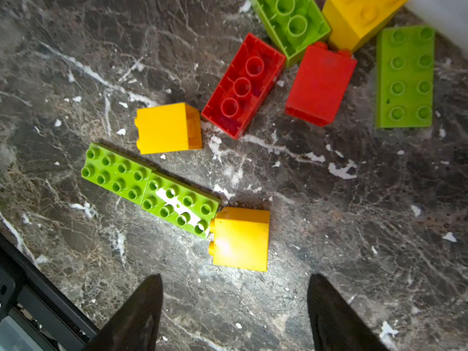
Viewing this image upside down (turned, not mirrored), which side of the yellow brick at 365,1 is the short green brick at 176,203 on, right or left? -> right
Stretching a string straight from the camera to each, which of the short green brick at 176,203 or the yellow brick at 365,1 needs less string? -> the yellow brick
Is it false that the long green lego at 405,44 sits right of the photo's centre? -> no
Which way would a fan aimed from the short green brick at 176,203 at the yellow brick at 365,1 push the air, right or left as seen by the camera? -> right
If you convert top-origin pixel y to y-up coordinates using y' = height - y, which has the smaller y', the small yellow lego at 168,125 or the short green brick at 176,203? -> the short green brick
If you rotated the image a half turn, which side of the long green lego at 405,44 would the small yellow lego at 168,125 be on, left or right? -> right
